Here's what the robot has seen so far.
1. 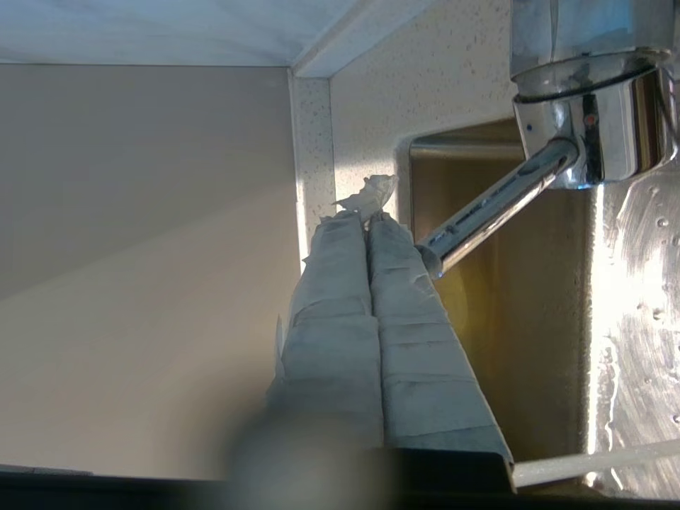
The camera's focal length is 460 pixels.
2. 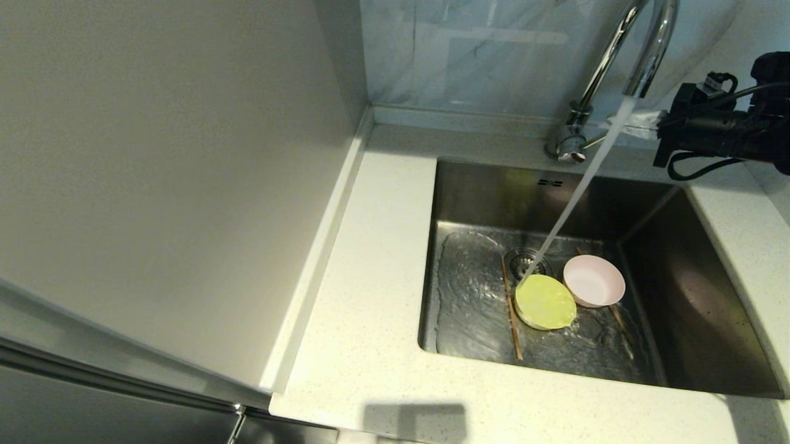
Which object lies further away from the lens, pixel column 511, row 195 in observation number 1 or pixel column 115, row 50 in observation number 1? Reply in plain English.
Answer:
It's pixel column 115, row 50 in observation number 1.
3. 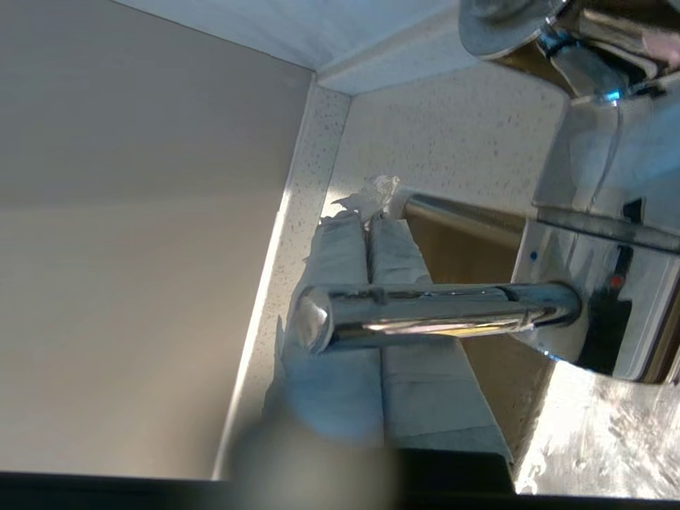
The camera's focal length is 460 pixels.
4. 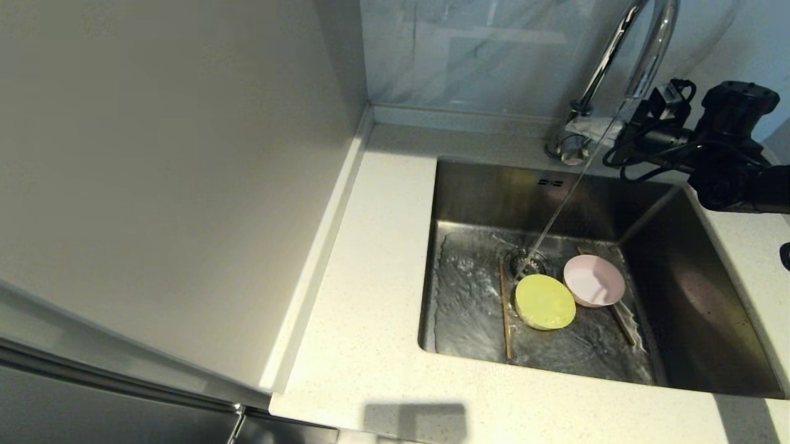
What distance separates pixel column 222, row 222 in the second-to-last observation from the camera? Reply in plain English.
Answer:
Looks like 0.521 m.
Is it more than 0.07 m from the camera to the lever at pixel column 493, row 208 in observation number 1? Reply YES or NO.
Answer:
YES
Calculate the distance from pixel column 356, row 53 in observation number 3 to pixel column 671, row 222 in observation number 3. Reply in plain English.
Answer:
Close to 0.344 m.
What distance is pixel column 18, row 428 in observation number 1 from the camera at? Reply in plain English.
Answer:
Estimated at 0.496 m.
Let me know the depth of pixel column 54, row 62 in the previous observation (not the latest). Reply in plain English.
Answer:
The depth is 0.433 m.
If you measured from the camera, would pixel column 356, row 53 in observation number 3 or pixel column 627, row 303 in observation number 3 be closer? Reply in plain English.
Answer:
Pretty sure it's pixel column 627, row 303 in observation number 3.
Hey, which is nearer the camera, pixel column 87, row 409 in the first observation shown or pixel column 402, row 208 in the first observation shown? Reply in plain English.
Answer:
Should be pixel column 402, row 208 in the first observation shown.
